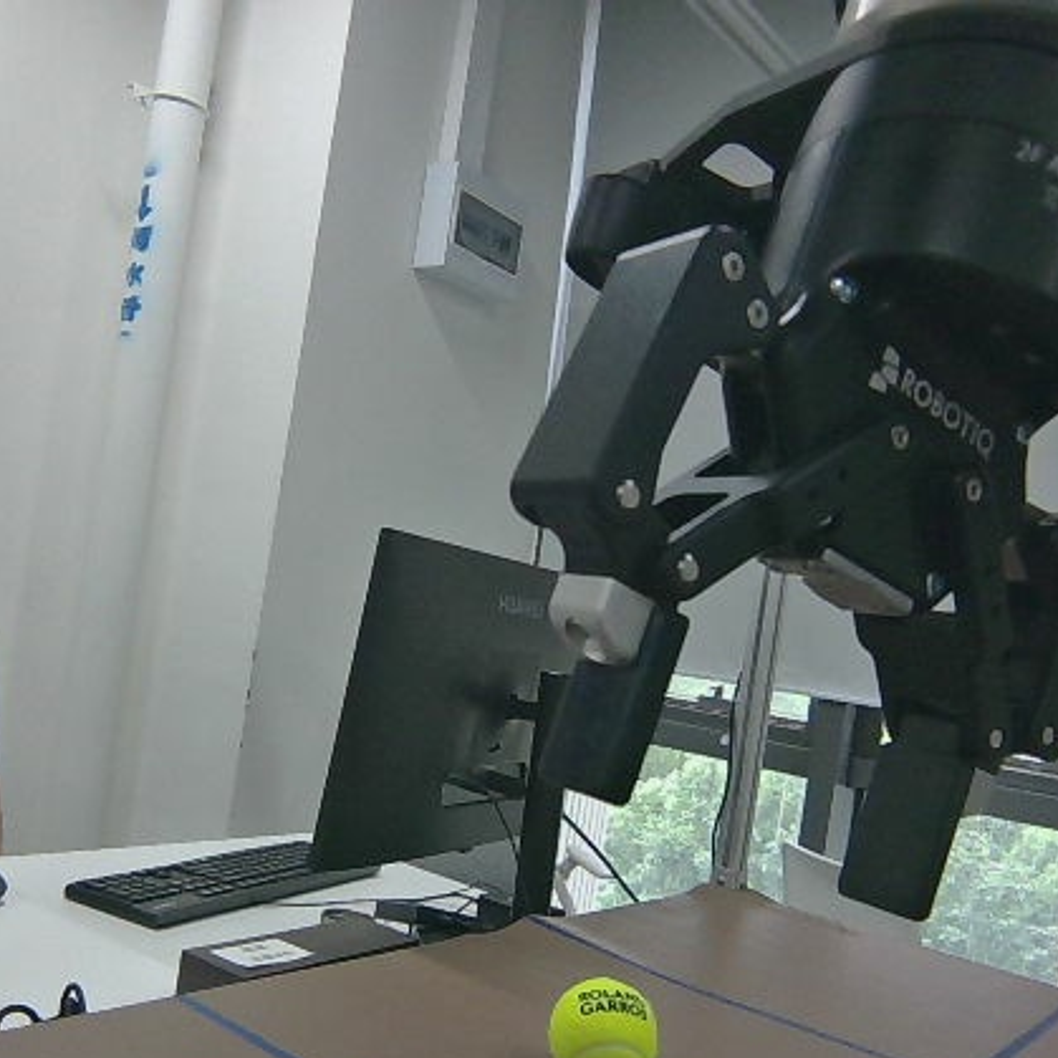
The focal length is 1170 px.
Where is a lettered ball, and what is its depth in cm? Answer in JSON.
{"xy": [602, 1023], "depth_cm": 71.7}
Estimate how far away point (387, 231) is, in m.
2.621
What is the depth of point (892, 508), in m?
0.248
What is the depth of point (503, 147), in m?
2.900
